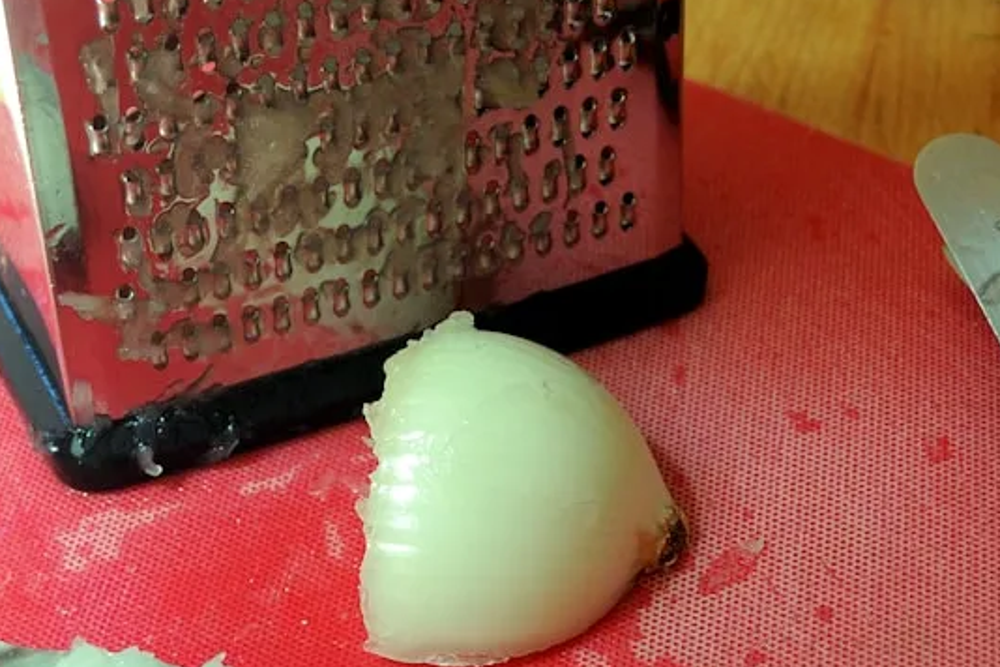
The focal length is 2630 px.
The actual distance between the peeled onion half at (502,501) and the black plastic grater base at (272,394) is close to 2 inches.
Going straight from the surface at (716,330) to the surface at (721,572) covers 2 inches.
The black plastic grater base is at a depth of 16 inches.
